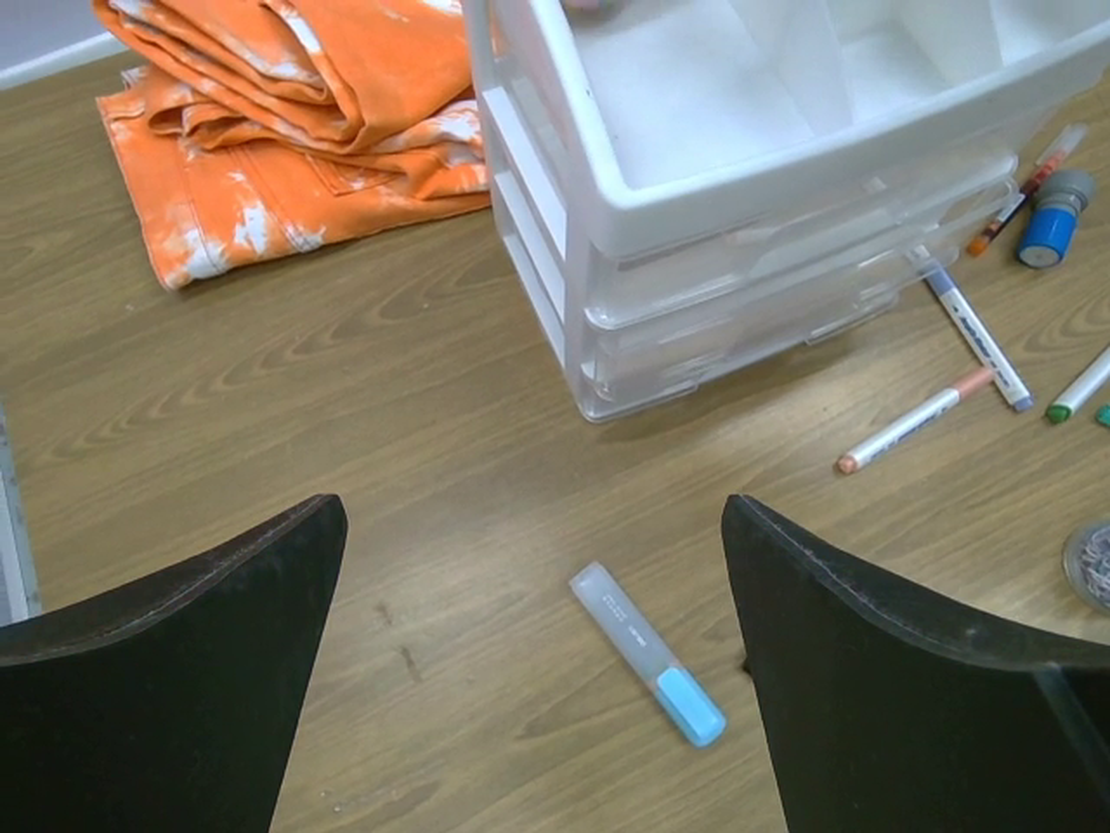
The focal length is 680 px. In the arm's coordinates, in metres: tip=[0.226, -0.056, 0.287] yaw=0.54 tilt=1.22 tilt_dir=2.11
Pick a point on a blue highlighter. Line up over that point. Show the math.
Blue highlighter: at (633, 637)
Spot straight below the gripper: (552, 611)
Offset right in the image: about 0.048 m
Offset up in the image: about -0.016 m
Image right, in the arm's axes = (cos(yaw), sin(yaw)) = (cos(0.54), sin(0.54)) = (0.858, 0.514)
Image up, in the arm's axes = (-sin(yaw), cos(yaw)) = (-0.514, 0.858)
Move = offset right * image right + offset up * image up = 0.048 * (0.858, 0.514) + (-0.016) * (-0.514, 0.858) = (0.049, 0.011) m
New position = tip + move = (0.226, -0.056) + (0.049, 0.011) = (0.275, -0.045) m
Distance to move = sqrt(0.049^2 + 0.011^2) = 0.050 m
Lined up already (within 0.02 m)? 0.050 >= 0.02, so no
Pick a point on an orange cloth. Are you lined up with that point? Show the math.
Orange cloth: at (287, 125)
Spot straight below the gripper: (552, 611)
Offset right in the image: about -0.180 m
Offset up in the image: about 0.316 m
Image right, in the arm's axes = (cos(yaw), sin(yaw)) = (cos(0.54), sin(0.54)) = (0.858, 0.514)
Image up, in the arm's axes = (-sin(yaw), cos(yaw)) = (-0.514, 0.858)
Move = offset right * image right + offset up * image up = -0.180 * (0.858, 0.514) + 0.316 * (-0.514, 0.858) = (-0.317, 0.179) m
New position = tip + move = (0.226, -0.056) + (-0.317, 0.179) = (-0.091, 0.123) m
Distance to move = sqrt((-0.317)^2 + 0.179^2) = 0.364 m
Lined up (within 0.02 m)? 0.364 >= 0.02, so no
